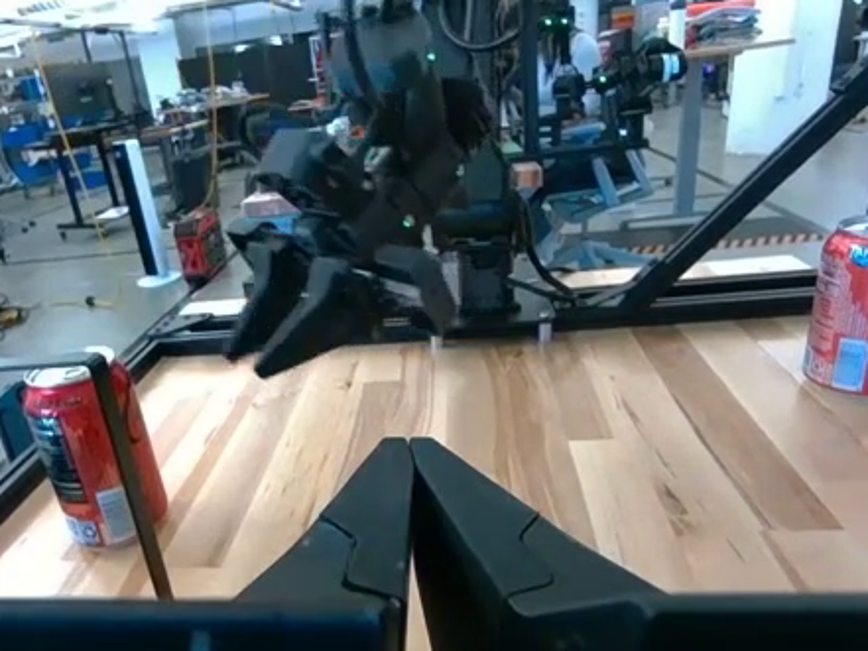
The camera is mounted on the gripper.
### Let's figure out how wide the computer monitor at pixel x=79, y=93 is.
413 millimeters.

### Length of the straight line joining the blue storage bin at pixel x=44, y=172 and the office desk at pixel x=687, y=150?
4541 millimeters.

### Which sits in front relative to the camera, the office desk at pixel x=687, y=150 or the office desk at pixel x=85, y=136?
The office desk at pixel x=687, y=150.

